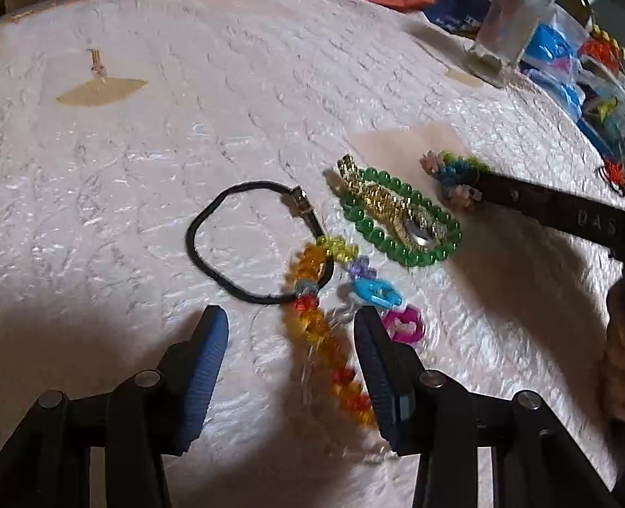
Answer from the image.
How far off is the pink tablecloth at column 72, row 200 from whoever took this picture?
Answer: 5.4 in.
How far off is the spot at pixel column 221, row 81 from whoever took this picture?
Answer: 8.6 in.
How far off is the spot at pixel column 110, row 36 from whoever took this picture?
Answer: 9.4 in.
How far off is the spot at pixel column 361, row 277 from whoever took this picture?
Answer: 5.7 in.
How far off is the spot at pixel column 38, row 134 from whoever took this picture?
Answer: 6.1 in.
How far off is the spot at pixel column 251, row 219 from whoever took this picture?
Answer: 6.2 in.
